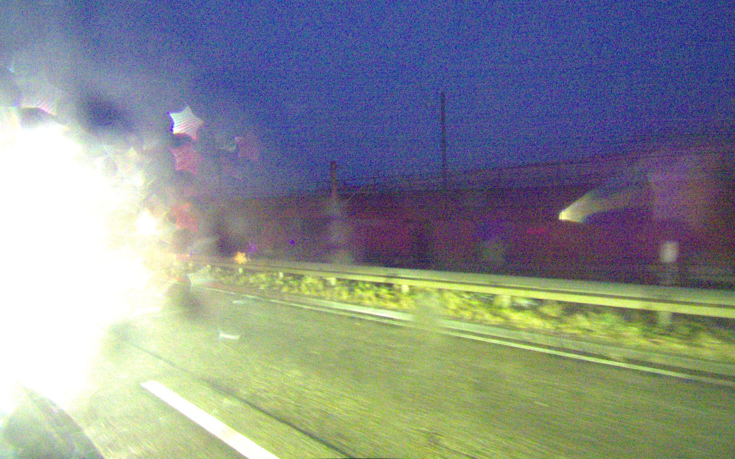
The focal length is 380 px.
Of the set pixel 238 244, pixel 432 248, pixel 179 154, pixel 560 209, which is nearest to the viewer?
pixel 560 209

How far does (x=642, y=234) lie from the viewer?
1963cm

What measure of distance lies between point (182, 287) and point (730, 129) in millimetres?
23267

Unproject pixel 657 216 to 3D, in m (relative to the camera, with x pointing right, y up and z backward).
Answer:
(11.41, 0.45, -14.72)

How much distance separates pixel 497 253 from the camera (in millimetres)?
25041

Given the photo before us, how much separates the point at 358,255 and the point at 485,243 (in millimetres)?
12304

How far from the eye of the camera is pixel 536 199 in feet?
52.2

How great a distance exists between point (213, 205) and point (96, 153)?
57.9 feet

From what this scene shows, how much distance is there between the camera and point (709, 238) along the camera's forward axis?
58.6ft

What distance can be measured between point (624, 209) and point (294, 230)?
31.6 m

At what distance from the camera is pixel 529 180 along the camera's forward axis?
23.6 meters

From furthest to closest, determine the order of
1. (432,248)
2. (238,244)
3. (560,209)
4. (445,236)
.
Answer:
1. (238,244)
2. (445,236)
3. (432,248)
4. (560,209)

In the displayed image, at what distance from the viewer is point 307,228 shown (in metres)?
39.6

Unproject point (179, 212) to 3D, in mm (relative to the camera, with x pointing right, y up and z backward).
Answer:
(-19338, 1595, -40503)

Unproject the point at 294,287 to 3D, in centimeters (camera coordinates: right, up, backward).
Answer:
(-157, -134, -888)

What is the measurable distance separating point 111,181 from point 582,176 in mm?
23841

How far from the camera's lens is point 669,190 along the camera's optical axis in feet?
42.4

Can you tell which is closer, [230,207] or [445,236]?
[445,236]

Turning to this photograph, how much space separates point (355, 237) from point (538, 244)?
52.2 ft

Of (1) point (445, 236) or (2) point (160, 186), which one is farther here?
(1) point (445, 236)

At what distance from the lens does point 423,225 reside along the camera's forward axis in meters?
24.1

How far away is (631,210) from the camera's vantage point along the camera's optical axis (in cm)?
1479
